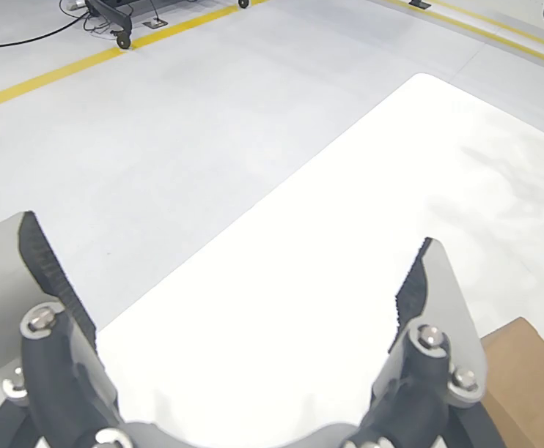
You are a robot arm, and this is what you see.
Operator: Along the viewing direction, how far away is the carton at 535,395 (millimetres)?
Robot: Approximately 248 millimetres.
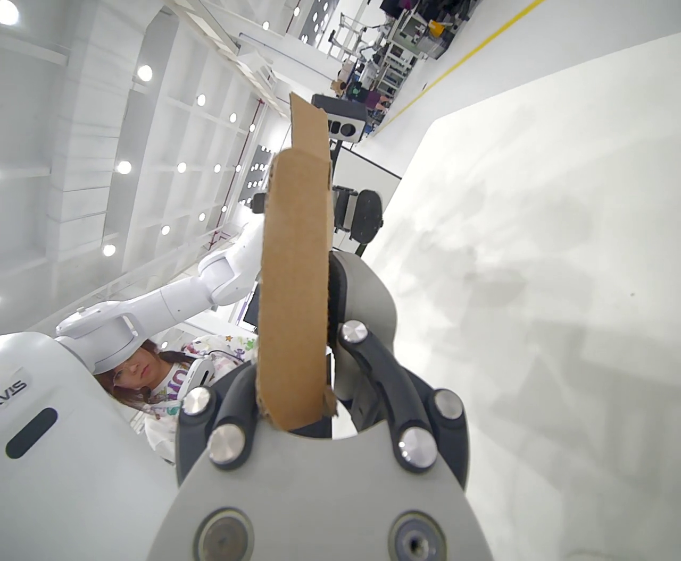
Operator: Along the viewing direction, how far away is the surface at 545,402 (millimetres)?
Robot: Approximately 155 millimetres.
